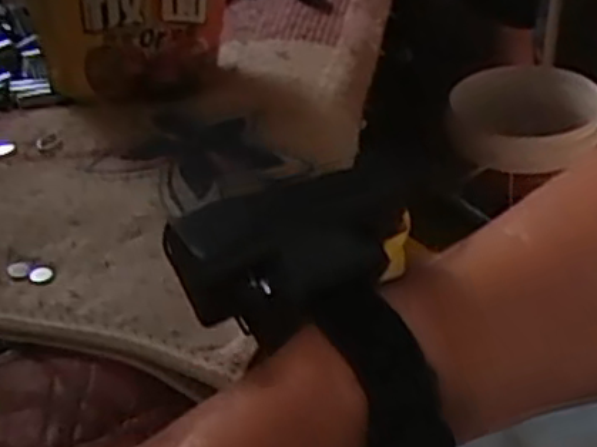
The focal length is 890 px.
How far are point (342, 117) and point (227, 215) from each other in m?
0.33

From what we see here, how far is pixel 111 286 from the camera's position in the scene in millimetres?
411

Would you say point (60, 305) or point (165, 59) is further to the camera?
point (165, 59)

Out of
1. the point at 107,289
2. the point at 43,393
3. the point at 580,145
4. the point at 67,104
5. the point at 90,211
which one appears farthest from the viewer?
the point at 580,145

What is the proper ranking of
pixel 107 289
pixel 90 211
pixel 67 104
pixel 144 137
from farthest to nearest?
pixel 67 104 → pixel 144 137 → pixel 90 211 → pixel 107 289

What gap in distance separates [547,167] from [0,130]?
2.415ft

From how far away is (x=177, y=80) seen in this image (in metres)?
0.57

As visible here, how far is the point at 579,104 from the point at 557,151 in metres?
0.14

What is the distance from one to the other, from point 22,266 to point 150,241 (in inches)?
2.42

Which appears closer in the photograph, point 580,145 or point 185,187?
point 185,187

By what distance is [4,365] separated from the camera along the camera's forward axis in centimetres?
37.7

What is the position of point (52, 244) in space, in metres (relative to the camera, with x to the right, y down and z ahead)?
(-0.120, 0.010, 0.436)

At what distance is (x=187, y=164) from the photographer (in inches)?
18.83

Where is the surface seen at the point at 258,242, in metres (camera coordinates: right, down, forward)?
(-0.011, 0.005, 0.245)

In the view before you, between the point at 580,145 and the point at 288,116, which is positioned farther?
the point at 580,145

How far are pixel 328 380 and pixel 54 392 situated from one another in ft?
0.56

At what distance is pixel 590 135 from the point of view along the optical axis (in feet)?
3.62

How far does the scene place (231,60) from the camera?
2.078 ft

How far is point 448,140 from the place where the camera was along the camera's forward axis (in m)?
1.19

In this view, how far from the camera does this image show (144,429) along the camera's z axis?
0.36m

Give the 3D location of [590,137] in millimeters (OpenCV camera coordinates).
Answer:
(364, -108, 1107)

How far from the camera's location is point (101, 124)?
1.751ft

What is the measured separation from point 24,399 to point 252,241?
0.16 metres
